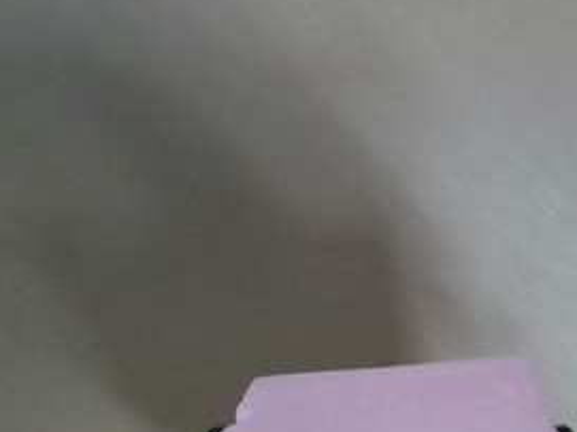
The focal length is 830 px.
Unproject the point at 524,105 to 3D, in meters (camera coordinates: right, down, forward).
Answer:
(0.067, -0.031, 0.227)

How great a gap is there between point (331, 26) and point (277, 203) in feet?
0.170

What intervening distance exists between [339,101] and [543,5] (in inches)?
2.54

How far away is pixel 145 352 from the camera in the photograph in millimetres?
243

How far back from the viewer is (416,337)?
0.773ft

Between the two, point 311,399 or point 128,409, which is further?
point 128,409

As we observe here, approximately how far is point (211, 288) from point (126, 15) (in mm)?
79

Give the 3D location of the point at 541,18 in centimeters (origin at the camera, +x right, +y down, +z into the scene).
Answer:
(7.2, -5.7, 22.4)

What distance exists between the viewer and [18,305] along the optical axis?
0.246m

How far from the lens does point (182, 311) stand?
0.792 feet

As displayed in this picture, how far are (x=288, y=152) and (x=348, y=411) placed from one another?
0.326 ft

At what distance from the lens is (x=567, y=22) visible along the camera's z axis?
22.4 centimetres

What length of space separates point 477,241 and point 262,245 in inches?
2.39

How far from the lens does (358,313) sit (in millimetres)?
236

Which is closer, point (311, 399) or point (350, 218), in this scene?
point (311, 399)

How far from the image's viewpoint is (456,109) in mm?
229

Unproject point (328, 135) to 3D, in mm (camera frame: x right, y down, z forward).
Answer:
(12, -23, 233)

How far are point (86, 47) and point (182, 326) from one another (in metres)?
0.082

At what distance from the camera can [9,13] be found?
0.239m

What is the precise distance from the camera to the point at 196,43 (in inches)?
9.25

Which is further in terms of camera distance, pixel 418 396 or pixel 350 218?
pixel 350 218
